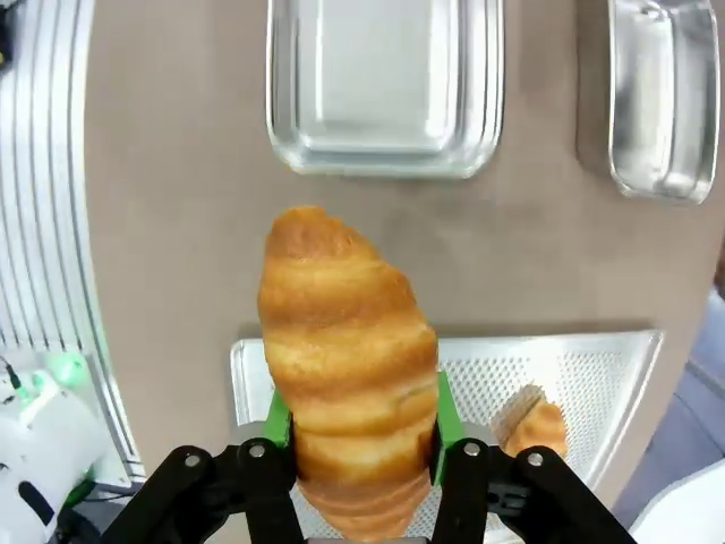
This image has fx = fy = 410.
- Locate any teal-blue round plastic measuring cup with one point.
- no teal-blue round plastic measuring cup in view
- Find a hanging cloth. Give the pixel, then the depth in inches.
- no hanging cloth visible
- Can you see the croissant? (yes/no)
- yes
